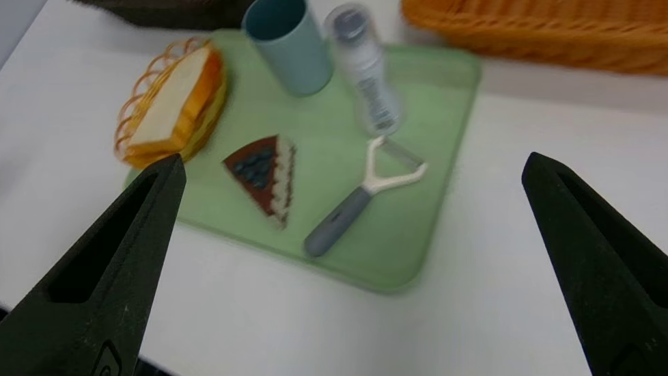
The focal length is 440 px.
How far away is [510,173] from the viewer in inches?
16.39

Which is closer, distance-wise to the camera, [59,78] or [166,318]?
[166,318]

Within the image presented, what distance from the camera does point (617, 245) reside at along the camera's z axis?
0.297ft

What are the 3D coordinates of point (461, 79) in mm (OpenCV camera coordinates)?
(133, -113, 468)

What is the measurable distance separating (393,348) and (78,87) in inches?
23.04

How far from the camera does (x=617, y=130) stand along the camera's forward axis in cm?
40.5

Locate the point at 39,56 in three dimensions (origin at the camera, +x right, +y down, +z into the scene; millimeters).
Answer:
(-489, -219, 710)

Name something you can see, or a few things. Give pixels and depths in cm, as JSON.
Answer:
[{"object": "tray", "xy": [420, 225], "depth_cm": 41.8}]

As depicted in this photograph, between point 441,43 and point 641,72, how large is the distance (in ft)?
0.62

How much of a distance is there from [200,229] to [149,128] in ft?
0.40

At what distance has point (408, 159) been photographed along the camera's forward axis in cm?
44.8

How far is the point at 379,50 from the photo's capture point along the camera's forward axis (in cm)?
37.4

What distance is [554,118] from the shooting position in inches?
16.76

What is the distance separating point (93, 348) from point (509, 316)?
1.180ft

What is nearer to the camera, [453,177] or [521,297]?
[521,297]

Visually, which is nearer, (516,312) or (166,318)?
(516,312)

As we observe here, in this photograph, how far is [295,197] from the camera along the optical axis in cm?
46.7

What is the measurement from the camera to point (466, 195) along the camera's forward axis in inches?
16.51
